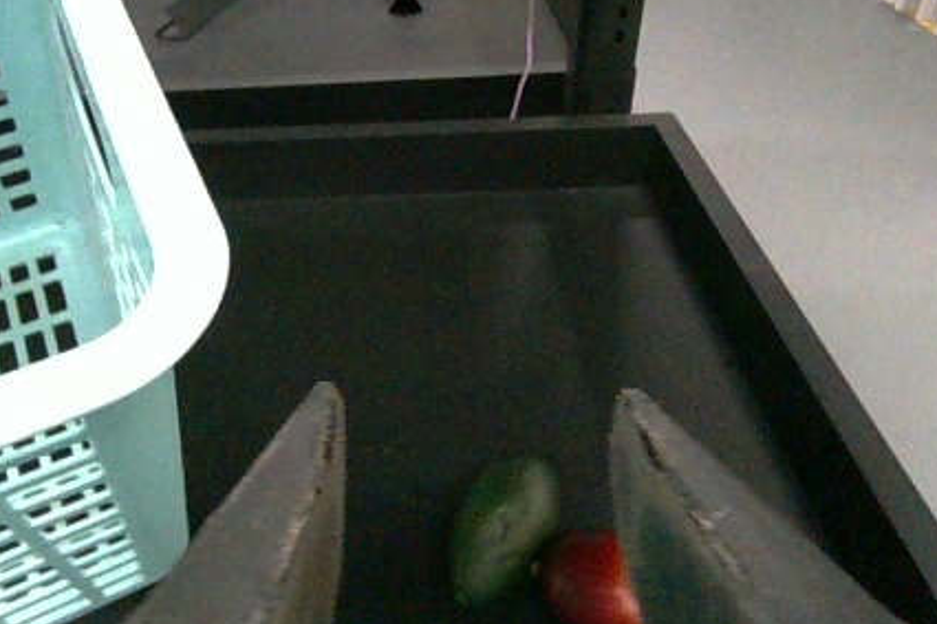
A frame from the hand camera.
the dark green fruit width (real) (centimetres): 4.9
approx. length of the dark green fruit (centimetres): 9.0
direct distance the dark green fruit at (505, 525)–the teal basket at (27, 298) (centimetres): 28.7
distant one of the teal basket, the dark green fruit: dark green fruit
